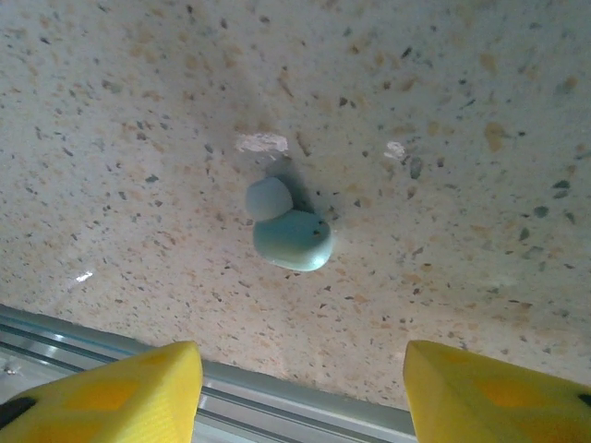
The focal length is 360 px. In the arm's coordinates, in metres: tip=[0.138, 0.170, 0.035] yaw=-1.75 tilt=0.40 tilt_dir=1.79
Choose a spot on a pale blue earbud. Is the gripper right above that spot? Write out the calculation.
Pale blue earbud: at (291, 235)
Going straight down, the gripper lands at: (330, 293)
Offset right in the picture ~ -0.008 m
Offset up in the picture ~ 0.028 m
Picture right, in the arm's axes = (cos(yaw), sin(yaw)) = (cos(-1.75), sin(-1.75)) = (-0.178, -0.984)
Picture up, in the arm's axes = (-sin(yaw), cos(yaw)) = (0.984, -0.178)
Move = offset right * picture right + offset up * picture up = -0.008 * (-0.178, -0.984) + 0.028 * (0.984, -0.178) = (0.029, 0.003) m
Target = tip + move = (0.138, 0.170) + (0.029, 0.003) = (0.167, 0.173) m
Distance to move = sqrt(0.029**2 + 0.003**2) = 0.029 m
Lined up (within 0.02 m)? 0.029 >= 0.02, so no
